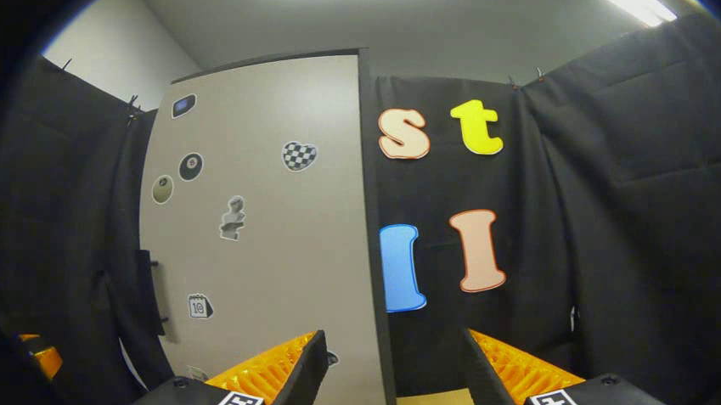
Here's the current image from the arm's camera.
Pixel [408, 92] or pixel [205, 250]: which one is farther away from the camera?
It's pixel [408, 92].
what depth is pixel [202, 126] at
I'd estimate 14.4 in.
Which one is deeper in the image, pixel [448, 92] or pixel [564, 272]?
Pixel [448, 92] lies farther out.
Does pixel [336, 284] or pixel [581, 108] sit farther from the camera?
Pixel [581, 108] is farther.
